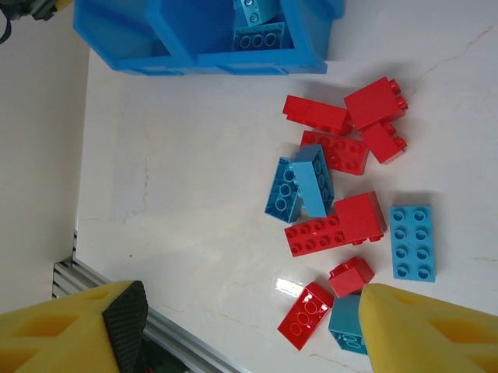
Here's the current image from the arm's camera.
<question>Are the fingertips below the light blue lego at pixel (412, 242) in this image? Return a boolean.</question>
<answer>True.</answer>
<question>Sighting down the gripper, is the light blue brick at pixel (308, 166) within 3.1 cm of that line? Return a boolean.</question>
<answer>false</answer>
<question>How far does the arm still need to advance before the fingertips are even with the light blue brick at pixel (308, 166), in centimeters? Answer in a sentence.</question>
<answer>Depth-wise, along the approach, the light blue brick at pixel (308, 166) lies in front of the fingers by 17.7 cm.</answer>
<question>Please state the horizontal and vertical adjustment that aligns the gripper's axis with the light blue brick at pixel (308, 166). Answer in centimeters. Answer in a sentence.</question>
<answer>The gripper should go 5.0 cm to the right and 3.2 cm down.</answer>
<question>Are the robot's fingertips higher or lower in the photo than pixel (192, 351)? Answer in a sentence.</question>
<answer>In the photo, the robot's fingertips appear higher than pixel (192, 351).</answer>
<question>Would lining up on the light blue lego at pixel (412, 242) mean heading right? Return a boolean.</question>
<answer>true</answer>
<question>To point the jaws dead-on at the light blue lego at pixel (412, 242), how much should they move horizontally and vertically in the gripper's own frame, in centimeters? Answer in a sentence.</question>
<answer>It's 13.7 cm to the right and 8.6 cm down in the gripper's frame.</answer>
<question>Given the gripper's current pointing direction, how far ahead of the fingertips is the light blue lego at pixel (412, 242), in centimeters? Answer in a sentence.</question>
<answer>Ignoring sideways offset, the light blue lego at pixel (412, 242) is ahead of the fingertips along the gripper's pointing direction by 14.1 cm.</answer>
